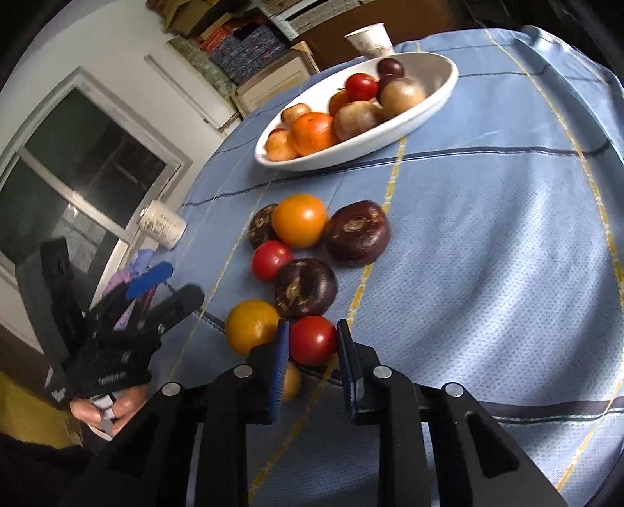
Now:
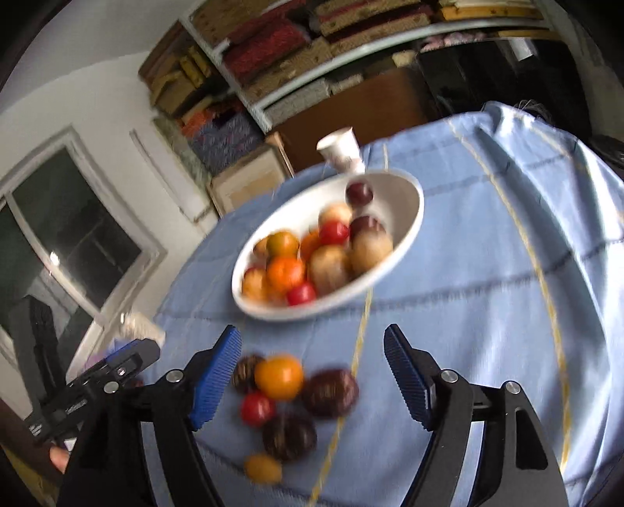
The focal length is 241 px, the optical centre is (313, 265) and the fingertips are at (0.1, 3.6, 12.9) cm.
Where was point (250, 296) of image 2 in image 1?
[274, 153]
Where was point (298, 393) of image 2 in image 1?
[320, 235]
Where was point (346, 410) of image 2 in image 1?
[375, 248]
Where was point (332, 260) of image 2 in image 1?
[360, 107]
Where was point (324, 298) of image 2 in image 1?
[353, 140]
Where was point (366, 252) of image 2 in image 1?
[397, 97]
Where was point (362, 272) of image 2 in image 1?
[393, 116]
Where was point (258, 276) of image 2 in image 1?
[283, 133]
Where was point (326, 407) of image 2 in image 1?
[351, 243]
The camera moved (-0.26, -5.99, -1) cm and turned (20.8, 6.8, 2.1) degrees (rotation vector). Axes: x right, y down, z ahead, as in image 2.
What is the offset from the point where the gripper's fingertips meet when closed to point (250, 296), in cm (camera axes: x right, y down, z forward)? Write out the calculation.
Same point in image 1: (274, 153)
Lens distortion: too large to triangulate
Depth ~ 25.6 cm
Right of the camera ~ -6.9 cm
Down from the camera ~ 3.4 cm
From the fingertips = (right, down, depth) - fingertips = (-6.9, 3.4, 25.6) - (0.1, 3.6, 12.9) = (-7.0, -0.2, 12.7) cm
Between the fingers? no
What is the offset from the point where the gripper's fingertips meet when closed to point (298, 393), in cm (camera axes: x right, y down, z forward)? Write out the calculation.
Same point in image 1: (320, 235)
Lens distortion: too large to triangulate
Depth ~ 16.6 cm
Right of the camera ~ -1.2 cm
Down from the camera ~ 9.8 cm
From the fingertips = (right, down, depth) - fingertips = (-1.2, 9.8, 16.6) - (0.1, 3.6, 12.9) = (-1.3, 6.2, 3.7) cm
Between the fingers? no
